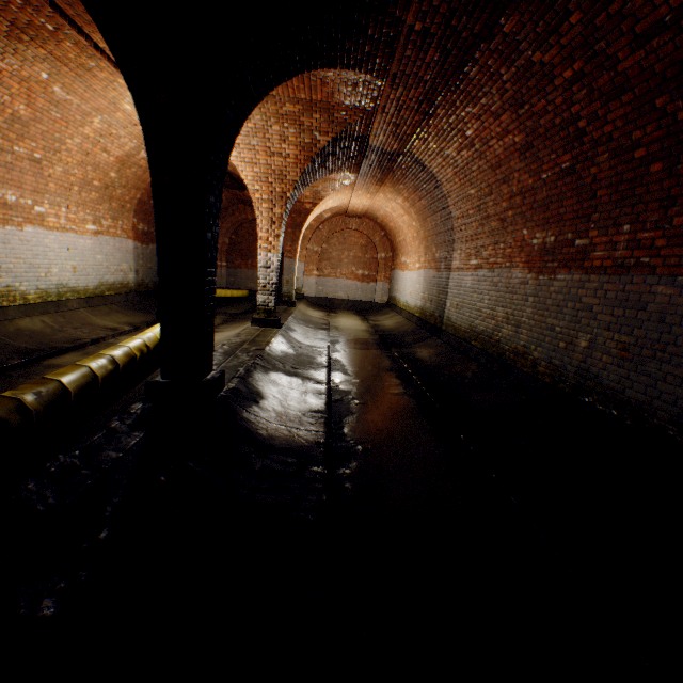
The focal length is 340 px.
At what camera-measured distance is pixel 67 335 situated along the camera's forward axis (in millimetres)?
7121

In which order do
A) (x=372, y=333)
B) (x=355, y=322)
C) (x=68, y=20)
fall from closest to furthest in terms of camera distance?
1. (x=68, y=20)
2. (x=372, y=333)
3. (x=355, y=322)

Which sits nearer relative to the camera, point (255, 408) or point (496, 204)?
point (255, 408)

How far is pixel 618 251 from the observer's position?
3.93m

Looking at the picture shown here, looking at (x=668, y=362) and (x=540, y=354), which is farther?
(x=540, y=354)

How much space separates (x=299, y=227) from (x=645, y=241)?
10.7 metres

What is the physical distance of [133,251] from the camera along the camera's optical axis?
35.9 ft

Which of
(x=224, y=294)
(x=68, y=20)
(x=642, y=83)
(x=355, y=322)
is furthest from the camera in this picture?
(x=224, y=294)

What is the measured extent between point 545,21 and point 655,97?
4.35ft

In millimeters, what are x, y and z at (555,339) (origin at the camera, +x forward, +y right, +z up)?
(4910, 3077, 23)

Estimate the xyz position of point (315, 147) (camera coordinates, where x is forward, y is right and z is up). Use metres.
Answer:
(6.95, -0.53, 3.94)

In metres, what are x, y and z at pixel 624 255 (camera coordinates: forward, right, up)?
(3.84, 3.19, 0.97)

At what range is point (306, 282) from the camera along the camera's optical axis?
17922mm

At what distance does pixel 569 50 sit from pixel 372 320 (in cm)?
1105

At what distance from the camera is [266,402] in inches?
174

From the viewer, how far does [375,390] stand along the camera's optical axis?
241 inches

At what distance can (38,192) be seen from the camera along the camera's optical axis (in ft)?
23.5

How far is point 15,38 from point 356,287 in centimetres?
1481

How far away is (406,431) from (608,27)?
464 cm

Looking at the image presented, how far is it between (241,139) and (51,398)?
595 cm

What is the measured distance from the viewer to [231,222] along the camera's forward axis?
1727 centimetres

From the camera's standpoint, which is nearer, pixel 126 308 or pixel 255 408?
pixel 255 408

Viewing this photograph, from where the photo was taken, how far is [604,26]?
125 inches
